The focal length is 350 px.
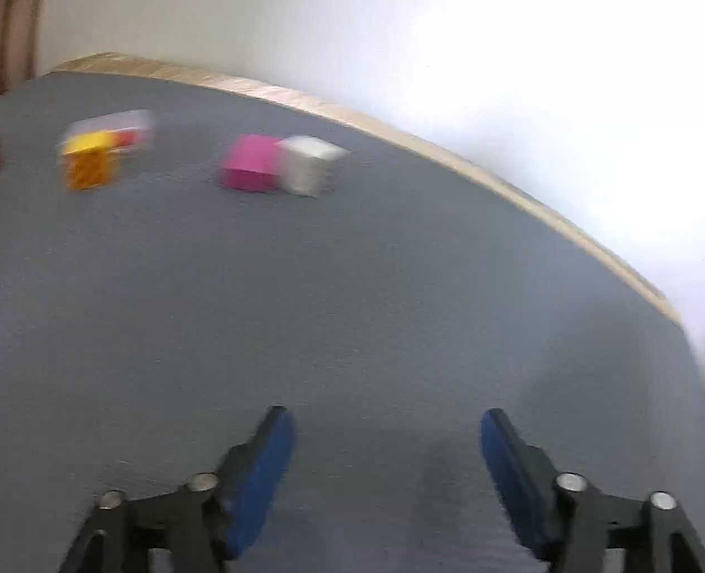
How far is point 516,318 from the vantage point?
24.2 centimetres

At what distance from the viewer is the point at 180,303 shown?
0.172 metres

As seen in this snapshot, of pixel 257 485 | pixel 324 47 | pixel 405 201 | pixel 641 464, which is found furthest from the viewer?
pixel 324 47

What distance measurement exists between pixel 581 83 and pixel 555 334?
1.054 feet

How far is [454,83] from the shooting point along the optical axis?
0.364 m

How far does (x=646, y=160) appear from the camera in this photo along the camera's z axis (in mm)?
328

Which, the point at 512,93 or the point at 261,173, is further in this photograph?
the point at 512,93

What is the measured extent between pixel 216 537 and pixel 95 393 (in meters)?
0.111

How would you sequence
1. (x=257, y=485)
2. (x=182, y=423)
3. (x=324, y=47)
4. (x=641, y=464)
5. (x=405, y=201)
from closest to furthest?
(x=257, y=485) < (x=182, y=423) < (x=641, y=464) < (x=405, y=201) < (x=324, y=47)

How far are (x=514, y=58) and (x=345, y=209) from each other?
29.2 centimetres

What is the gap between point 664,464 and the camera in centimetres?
17.7

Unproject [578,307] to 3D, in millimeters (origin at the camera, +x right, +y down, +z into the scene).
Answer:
(218, 16, 286)

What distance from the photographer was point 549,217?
0.417 metres

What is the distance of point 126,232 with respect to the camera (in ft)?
0.639

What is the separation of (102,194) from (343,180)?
21.0 centimetres

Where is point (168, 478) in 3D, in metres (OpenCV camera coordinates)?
(-0.078, 0.075, 0.112)

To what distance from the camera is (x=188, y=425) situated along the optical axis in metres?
0.130

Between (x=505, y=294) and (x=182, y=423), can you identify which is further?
(x=505, y=294)

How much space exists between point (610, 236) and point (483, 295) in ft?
1.135

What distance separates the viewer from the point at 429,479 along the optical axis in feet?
0.465

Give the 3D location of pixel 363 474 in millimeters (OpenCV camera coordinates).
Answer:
(4, 82, 137)

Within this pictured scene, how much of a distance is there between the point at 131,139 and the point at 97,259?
0.140 m

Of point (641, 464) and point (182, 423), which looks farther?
point (641, 464)
